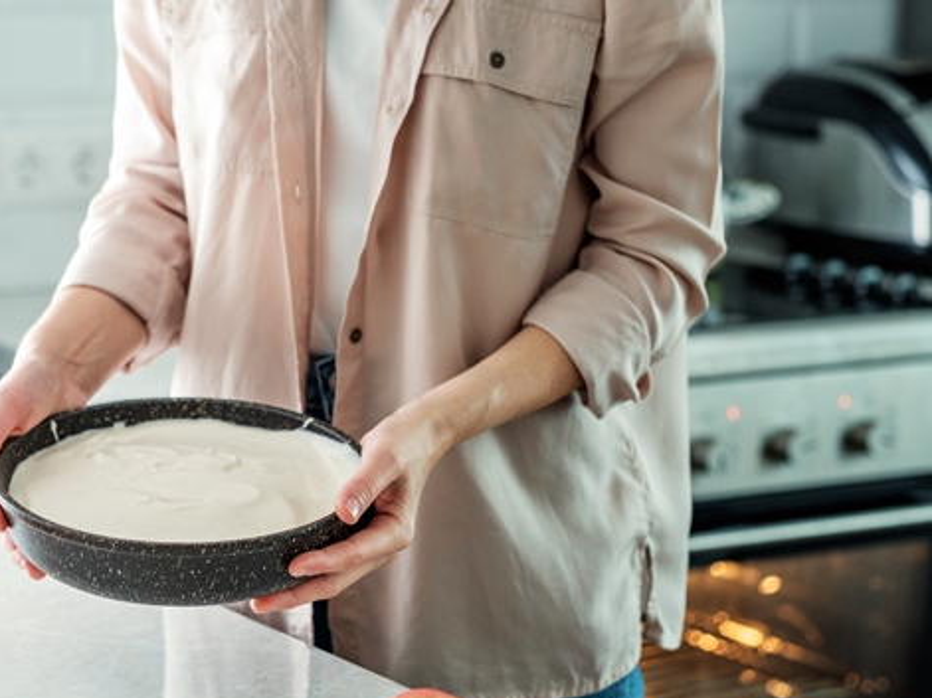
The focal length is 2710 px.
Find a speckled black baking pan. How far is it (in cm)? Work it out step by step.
Location: (163, 556)
Edge pixels: (0, 505), (361, 528)
Size in the image = √((361 − 0)² + (528 − 505)²) = 362 px
Physical size ≈ 25.4 cm
Distance = focal length × physical size ÷ size in the image = 2710 × 25.4 ÷ 362 = 190.1 cm
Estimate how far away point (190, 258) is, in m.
2.361
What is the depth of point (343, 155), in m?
2.225
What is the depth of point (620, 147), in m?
2.176
